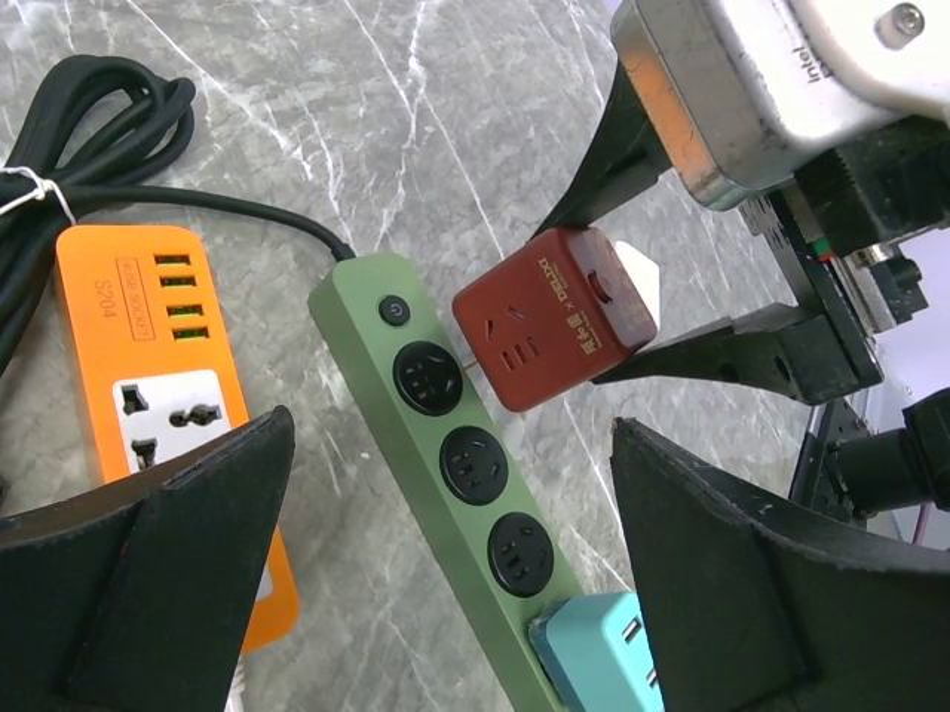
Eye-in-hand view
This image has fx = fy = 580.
Question: If x increases rightward in the image, is the image x of the orange power strip located at [141, 349] minus the image x of the teal plug located at [601, 660] positive or negative?
Answer: negative

Question: Suppose a calibration error shifted a marker from the green strip located at [346, 298] to the red plug located at [552, 315]. In which direction is the shift, right or left?
Answer: right

Question: If the orange power strip located at [141, 349] drifted to the left in the image and the green strip located at [346, 298] didn't move, would the two get closer horizontally?
Answer: no

Question: Reading the picture as a north-up map, is the teal plug located at [601, 660] further south than the orange power strip located at [141, 349]?
Answer: yes

